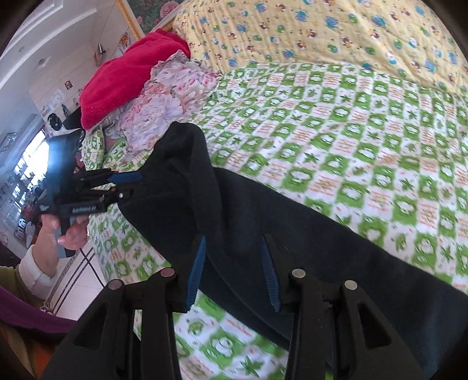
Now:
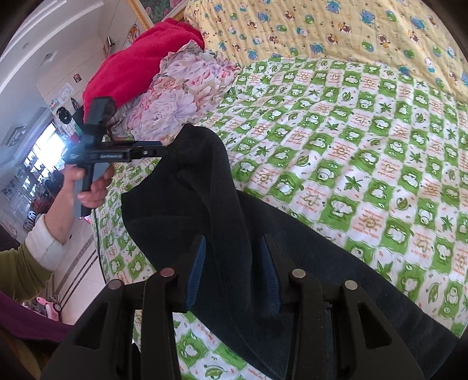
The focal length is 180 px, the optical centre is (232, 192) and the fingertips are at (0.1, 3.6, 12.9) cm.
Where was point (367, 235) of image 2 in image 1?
[323, 194]
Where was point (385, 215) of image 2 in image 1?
[340, 179]
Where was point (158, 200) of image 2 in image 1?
[149, 184]
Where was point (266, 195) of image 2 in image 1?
[238, 172]
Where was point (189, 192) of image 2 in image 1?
[176, 175]
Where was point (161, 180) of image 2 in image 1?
[151, 170]
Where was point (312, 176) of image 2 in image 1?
[276, 155]
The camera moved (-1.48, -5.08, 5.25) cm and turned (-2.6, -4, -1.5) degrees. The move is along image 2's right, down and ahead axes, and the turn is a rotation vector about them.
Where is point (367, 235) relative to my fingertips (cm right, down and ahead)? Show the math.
In image 1: (323, 194)
Lens distortion: too large to triangulate
Depth: about 15.3 cm
Right of the camera: about 14.9 cm
Down from the camera: about 4.7 cm
From the fingertips = (right, down, depth) - fingertips = (14.9, 4.7, 15.3) - (0.1, 3.6, 12.9) = (14.8, 1.1, 2.4) cm
If I closed now, would that point be between the fingertips? no
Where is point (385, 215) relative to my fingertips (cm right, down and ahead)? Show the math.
In image 1: (340, 179)
Lens distortion: too large to triangulate
Depth: about 15.4 cm
Right of the camera: about 18.1 cm
Down from the camera: about 2.8 cm
From the fingertips = (right, down, depth) - fingertips = (18.1, 2.8, 15.4) - (0.1, 3.6, 12.9) = (18.0, -0.8, 2.5) cm
If I closed now, would that point be between the fingertips? no
